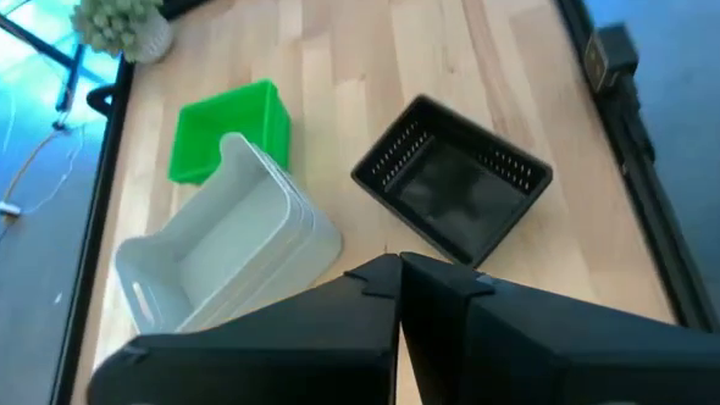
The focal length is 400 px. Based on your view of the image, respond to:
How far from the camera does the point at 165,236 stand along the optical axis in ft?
1.590

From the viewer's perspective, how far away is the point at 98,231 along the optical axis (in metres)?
0.673

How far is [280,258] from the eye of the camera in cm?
38.1

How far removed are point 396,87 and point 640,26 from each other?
52.78 inches

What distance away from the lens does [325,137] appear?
56.5cm

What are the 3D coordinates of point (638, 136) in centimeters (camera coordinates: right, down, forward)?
(27.3, -6.5, 38.6)

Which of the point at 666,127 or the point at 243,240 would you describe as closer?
the point at 243,240

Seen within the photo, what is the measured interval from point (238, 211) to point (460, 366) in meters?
0.480

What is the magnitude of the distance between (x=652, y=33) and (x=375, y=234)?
1.474 metres

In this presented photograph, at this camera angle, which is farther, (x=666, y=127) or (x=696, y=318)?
(x=666, y=127)

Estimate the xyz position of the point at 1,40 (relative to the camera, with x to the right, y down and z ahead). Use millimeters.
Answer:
(-3099, -1398, 3395)

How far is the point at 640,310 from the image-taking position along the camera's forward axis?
34.6 cm

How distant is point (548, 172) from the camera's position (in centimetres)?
35.5

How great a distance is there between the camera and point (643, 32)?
4.516 feet

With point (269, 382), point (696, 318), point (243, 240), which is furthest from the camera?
point (243, 240)

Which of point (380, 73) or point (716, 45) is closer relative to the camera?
point (380, 73)

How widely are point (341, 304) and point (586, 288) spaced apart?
0.381 meters

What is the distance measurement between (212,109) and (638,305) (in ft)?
1.894

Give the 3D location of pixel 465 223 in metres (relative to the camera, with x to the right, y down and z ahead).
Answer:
(0.115, 0.023, 0.430)

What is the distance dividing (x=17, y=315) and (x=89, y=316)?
6.643 ft

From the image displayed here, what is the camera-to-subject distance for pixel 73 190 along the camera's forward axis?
90.74 inches

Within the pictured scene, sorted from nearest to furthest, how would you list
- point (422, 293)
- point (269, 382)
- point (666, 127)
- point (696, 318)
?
point (269, 382) → point (422, 293) → point (696, 318) → point (666, 127)

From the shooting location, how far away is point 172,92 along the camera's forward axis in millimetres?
768
